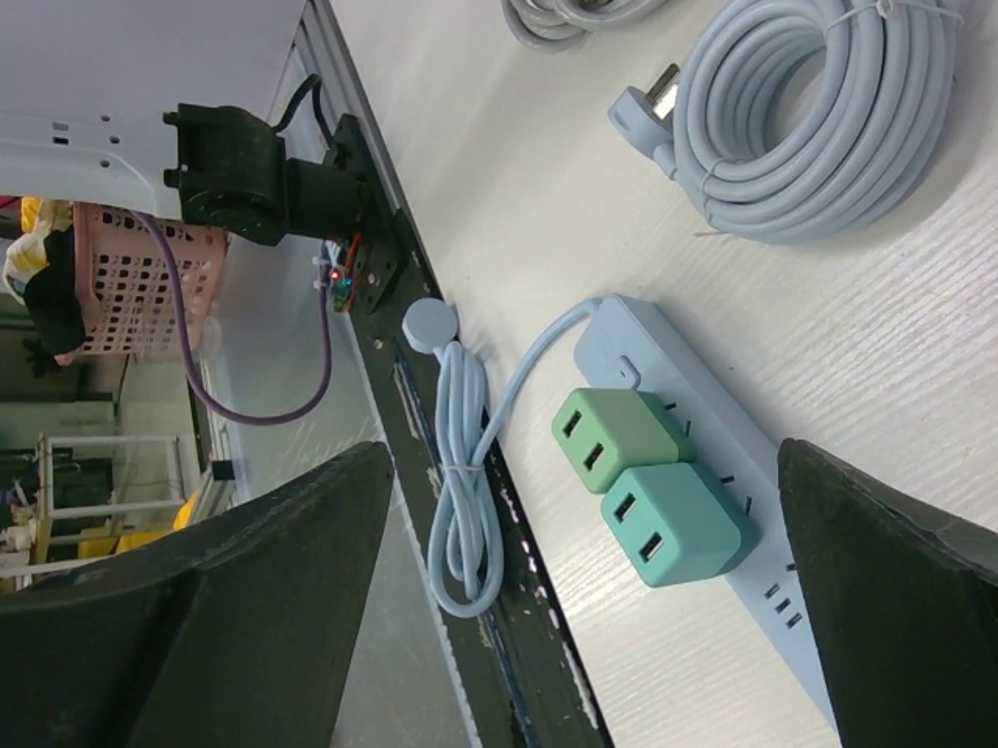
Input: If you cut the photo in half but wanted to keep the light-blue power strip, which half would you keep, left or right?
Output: Right.
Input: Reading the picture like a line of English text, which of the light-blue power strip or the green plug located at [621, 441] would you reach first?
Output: The green plug.
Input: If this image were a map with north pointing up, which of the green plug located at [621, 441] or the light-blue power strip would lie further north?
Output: The green plug.
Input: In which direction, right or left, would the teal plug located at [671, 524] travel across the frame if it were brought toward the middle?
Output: Left.
